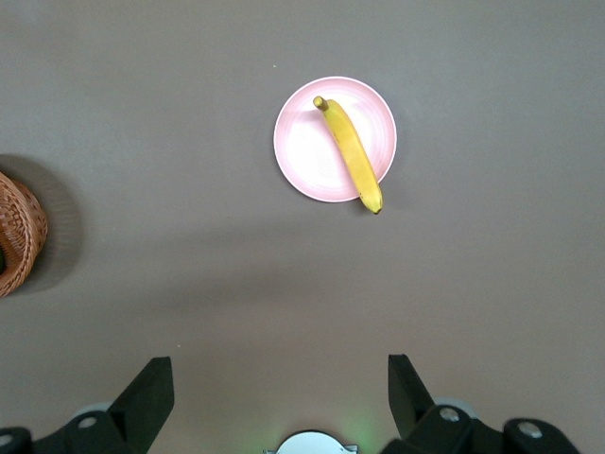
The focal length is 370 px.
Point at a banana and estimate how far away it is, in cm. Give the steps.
Location: (350, 156)
Opposite edges: (327, 100), (380, 210)
Size in pixels = sqrt((380 - 327)^2 + (210 - 100)^2) = 122 px
Physical size: about 18.2 cm
Depth = focal length * physical size / size in pixels = 370 * 18.2 / 122 = 55.2 cm
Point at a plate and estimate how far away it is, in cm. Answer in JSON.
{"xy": [304, 151], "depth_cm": 60.3}
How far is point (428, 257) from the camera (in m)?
0.639
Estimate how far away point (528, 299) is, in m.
0.649
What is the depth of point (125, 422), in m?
0.112
